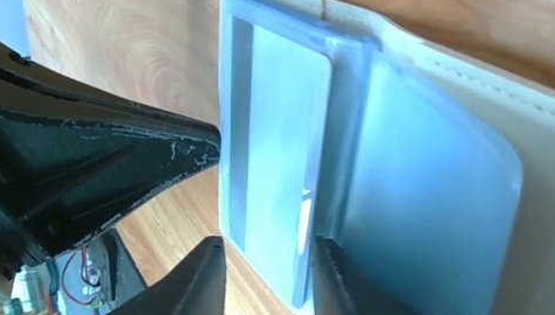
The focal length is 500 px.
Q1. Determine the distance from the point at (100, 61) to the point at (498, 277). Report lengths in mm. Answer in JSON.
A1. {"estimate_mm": 327}

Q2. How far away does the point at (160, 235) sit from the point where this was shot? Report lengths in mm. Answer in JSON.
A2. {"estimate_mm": 322}

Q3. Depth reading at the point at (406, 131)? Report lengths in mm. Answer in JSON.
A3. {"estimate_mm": 118}

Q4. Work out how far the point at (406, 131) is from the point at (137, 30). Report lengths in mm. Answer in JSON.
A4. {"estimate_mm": 207}

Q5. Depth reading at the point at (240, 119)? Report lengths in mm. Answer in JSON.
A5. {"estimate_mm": 168}

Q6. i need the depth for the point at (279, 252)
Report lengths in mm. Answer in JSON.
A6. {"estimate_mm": 166}

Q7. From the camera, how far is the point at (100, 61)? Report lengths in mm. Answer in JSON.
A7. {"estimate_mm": 362}

